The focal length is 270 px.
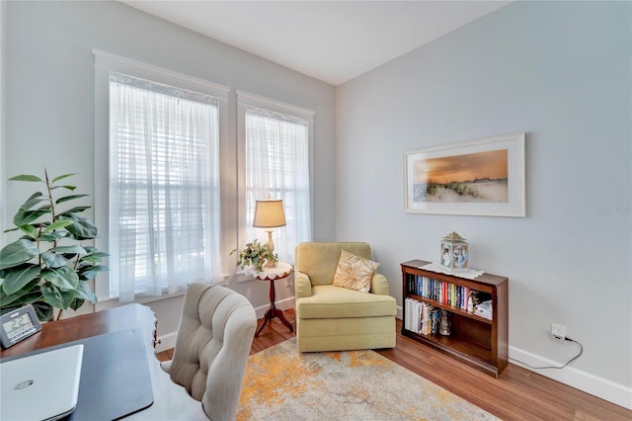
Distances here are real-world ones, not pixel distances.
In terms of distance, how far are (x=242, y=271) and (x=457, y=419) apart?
6.90 ft

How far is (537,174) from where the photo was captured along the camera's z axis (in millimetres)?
2061

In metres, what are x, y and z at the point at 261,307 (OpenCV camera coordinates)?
(-0.61, 1.09, 3.02)

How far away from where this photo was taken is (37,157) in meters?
1.84

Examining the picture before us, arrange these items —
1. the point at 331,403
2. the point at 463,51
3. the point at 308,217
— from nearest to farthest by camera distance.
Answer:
1. the point at 331,403
2. the point at 463,51
3. the point at 308,217

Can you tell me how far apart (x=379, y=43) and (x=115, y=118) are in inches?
97.2

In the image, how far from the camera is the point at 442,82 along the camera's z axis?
2.59 meters

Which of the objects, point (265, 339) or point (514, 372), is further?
point (265, 339)

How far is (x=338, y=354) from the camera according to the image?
2291 mm

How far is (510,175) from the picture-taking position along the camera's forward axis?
2.18 metres

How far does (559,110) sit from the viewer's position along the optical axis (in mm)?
1956

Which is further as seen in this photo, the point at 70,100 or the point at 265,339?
the point at 265,339

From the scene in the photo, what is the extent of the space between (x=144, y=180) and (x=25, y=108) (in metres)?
0.80

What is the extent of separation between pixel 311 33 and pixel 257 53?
68 cm

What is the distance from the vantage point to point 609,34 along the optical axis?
176 cm

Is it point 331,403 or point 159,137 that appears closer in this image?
point 331,403

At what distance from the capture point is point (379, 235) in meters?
3.18

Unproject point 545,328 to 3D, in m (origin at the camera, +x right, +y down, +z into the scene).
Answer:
(1.74, 0.89, 2.04)

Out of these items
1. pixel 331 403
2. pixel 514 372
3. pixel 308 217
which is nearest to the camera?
pixel 331 403

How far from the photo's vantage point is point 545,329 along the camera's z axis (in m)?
2.04

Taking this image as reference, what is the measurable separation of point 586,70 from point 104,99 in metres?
3.48

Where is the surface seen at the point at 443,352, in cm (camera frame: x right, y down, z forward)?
(109, 121, 230)

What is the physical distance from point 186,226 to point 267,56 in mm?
1986
